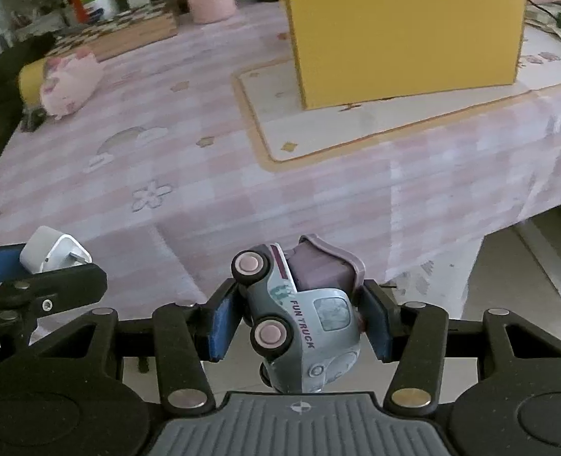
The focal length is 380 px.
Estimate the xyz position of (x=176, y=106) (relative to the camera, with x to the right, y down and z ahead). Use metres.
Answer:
(-0.120, -0.136, 0.408)

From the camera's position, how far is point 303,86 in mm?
334

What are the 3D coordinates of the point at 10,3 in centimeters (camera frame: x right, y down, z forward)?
(-75.6, -58.8, 71.2)

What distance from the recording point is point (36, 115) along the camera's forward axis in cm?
45.6

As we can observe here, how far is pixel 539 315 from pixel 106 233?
106.8 cm

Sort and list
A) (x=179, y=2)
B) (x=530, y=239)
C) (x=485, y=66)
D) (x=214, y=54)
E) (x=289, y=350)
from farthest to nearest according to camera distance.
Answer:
(x=530, y=239)
(x=179, y=2)
(x=214, y=54)
(x=485, y=66)
(x=289, y=350)

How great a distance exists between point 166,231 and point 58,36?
0.75 metres

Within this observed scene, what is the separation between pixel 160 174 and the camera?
331 millimetres

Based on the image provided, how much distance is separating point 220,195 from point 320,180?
0.08 metres

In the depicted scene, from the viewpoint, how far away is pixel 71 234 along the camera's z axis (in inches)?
11.89

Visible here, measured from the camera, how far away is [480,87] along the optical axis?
1.112 feet

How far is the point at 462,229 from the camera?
0.39 metres

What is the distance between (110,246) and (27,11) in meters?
0.85

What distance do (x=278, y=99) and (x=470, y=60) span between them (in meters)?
0.20

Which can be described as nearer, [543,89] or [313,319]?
[313,319]

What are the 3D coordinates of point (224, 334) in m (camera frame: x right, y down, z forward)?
(-0.016, 0.031, 0.106)

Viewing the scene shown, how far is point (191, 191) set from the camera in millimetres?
309

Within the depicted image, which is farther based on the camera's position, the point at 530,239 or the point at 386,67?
the point at 530,239

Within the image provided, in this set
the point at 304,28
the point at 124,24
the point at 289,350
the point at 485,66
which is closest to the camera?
the point at 289,350

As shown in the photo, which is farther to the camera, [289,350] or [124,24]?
[124,24]

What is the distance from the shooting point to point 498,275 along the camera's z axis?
98.2 centimetres

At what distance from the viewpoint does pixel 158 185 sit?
1.056 feet

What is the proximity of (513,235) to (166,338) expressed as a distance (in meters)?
1.24
